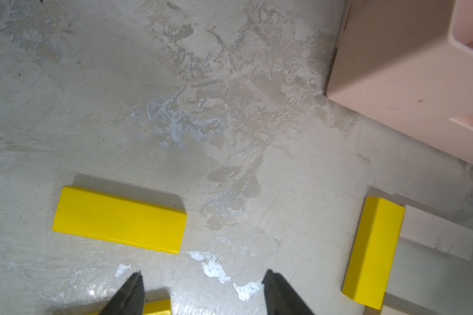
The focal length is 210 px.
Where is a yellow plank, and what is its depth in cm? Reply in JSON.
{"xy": [93, 214], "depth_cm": 14.9}
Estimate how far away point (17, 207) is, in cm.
15.4
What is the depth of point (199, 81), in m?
0.182
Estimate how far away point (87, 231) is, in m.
0.148
